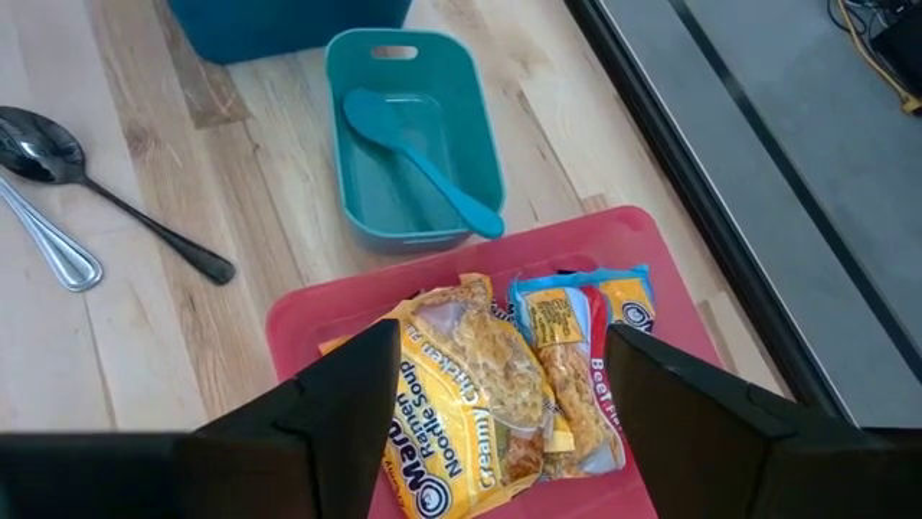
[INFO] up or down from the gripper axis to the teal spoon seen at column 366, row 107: up
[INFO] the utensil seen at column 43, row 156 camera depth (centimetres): 28.3
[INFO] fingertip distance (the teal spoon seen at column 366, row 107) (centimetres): 29.7
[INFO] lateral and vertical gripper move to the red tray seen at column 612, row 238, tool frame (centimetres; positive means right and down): (9.9, 4.8)
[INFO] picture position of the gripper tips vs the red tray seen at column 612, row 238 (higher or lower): lower
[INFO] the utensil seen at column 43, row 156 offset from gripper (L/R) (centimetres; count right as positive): -26.6
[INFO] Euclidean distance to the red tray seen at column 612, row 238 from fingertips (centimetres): 25.4
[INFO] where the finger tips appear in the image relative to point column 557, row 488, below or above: above
